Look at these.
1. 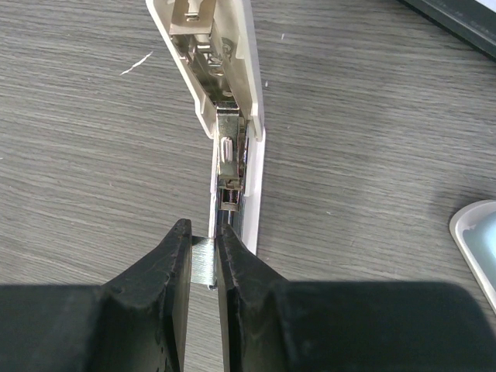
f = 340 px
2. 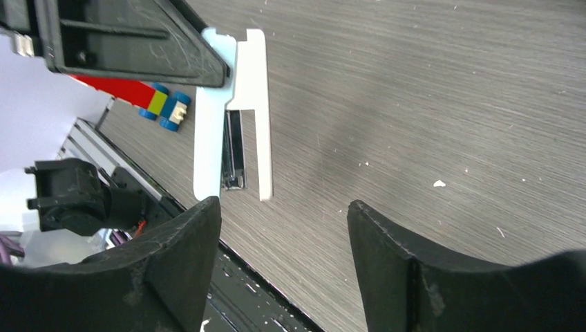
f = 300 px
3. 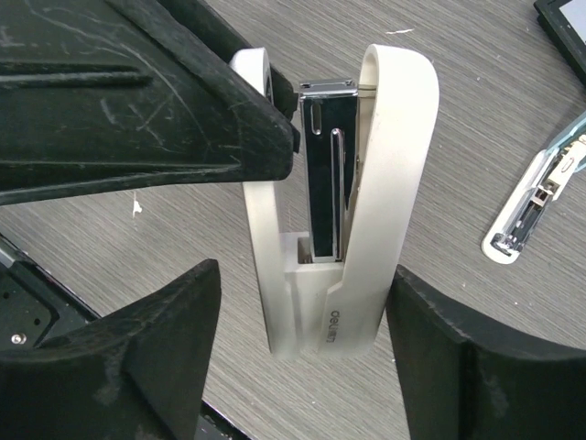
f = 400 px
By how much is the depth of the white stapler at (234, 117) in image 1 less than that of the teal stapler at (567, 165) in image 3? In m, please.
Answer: 0.144 m
